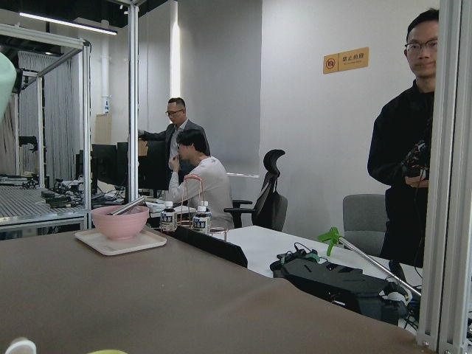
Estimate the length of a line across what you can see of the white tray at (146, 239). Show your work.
Actual span ~ 26.9 cm
Edges: (83, 241), (165, 243)
Apparent span = sqrt((165 - 83)**2 + (243 - 241)**2) = 82 px
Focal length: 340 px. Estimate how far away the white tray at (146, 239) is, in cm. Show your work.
Distance from the camera = focal length * actual span / apparent span = 340 * 26.9 / 82 = 111.5 cm
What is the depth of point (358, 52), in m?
2.724
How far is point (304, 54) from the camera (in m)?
3.095
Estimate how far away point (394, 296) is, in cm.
81.9
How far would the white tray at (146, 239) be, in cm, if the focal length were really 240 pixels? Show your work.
Distance from the camera = focal length * actual span / apparent span = 240 * 26.9 / 82 = 78.7 cm
